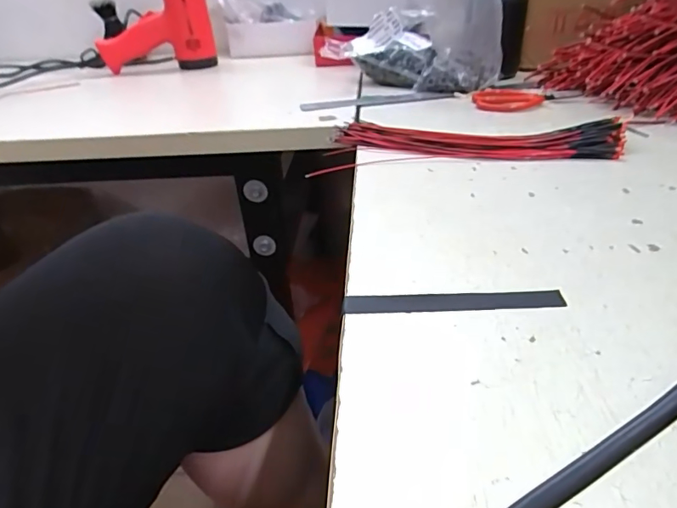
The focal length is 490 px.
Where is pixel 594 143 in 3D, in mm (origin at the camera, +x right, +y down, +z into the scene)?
(230, -100, 425)

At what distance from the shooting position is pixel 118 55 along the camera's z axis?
907 mm

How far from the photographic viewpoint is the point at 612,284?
0.856 feet

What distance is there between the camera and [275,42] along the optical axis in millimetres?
963

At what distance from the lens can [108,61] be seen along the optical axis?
2.993ft

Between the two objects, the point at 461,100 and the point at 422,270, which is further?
the point at 461,100

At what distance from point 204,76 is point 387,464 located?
824 mm

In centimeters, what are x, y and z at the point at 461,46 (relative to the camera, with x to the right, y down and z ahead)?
(16.5, -27.8, 64.5)

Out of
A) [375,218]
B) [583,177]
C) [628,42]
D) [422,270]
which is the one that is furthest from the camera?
[628,42]

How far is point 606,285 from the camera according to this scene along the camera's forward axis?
259 millimetres

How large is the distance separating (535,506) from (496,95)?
559mm

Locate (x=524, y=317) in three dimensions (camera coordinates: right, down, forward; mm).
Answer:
(95, 32, 243)

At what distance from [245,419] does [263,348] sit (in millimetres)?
53

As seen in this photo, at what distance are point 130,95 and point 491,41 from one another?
0.622 meters

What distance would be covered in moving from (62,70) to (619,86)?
0.899 meters

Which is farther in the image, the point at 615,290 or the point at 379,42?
the point at 379,42

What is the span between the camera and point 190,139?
55.7 cm

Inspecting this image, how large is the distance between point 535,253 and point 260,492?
0.983ft

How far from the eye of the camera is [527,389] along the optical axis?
202 mm

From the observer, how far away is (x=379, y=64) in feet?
2.285

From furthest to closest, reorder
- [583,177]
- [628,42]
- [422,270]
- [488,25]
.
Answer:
[488,25] > [628,42] > [583,177] > [422,270]

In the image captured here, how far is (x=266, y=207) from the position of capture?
655 mm

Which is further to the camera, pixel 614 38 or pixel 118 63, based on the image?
pixel 118 63
